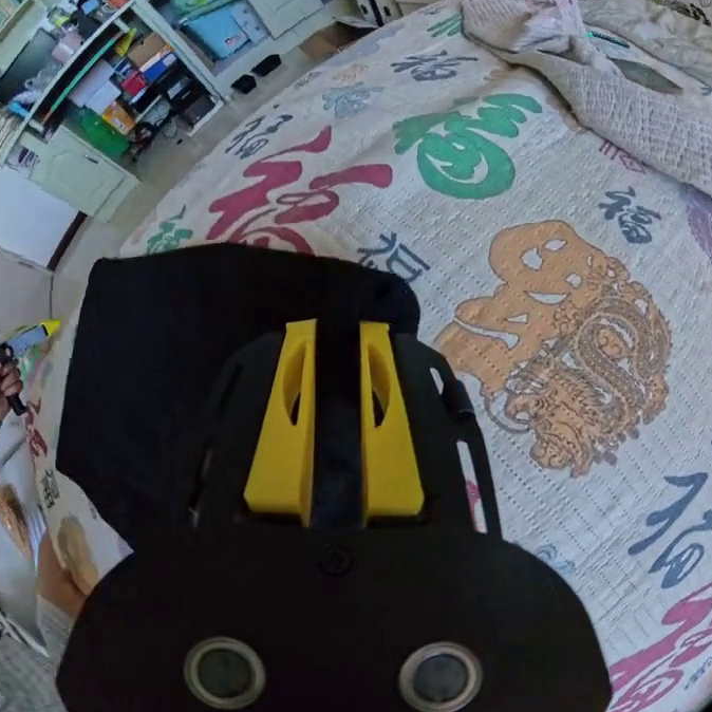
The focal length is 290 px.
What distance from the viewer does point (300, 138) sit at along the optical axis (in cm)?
36.6

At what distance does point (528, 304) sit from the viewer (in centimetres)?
23.5

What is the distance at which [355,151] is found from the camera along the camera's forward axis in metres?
0.33

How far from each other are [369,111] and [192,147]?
5.966 feet

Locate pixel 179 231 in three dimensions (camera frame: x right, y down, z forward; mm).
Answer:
(-295, -203, 411)

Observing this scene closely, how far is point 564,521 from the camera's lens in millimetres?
187

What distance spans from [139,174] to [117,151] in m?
0.27

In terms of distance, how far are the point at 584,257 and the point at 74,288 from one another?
2883 mm

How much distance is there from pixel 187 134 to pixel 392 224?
2.20 meters

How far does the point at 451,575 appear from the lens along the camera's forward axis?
1.80 inches

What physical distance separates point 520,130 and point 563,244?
0.522 ft

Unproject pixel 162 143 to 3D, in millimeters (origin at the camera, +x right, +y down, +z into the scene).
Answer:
(-1537, -1671, 1648)

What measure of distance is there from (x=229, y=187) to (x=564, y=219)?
1.501ft

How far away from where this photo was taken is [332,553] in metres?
0.05

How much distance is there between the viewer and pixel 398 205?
0.949 ft

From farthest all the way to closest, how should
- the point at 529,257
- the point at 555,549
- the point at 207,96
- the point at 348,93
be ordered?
the point at 207,96 → the point at 348,93 → the point at 529,257 → the point at 555,549

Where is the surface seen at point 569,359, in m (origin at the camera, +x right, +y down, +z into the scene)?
(0.181, 0.006, 0.214)

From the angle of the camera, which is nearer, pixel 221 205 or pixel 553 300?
pixel 553 300

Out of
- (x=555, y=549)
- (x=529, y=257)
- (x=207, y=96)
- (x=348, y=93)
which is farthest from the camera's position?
(x=207, y=96)

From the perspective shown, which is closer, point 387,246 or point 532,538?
point 532,538

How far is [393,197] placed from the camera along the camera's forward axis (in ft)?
0.95

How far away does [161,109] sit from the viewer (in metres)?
1.53

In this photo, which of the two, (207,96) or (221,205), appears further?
(207,96)
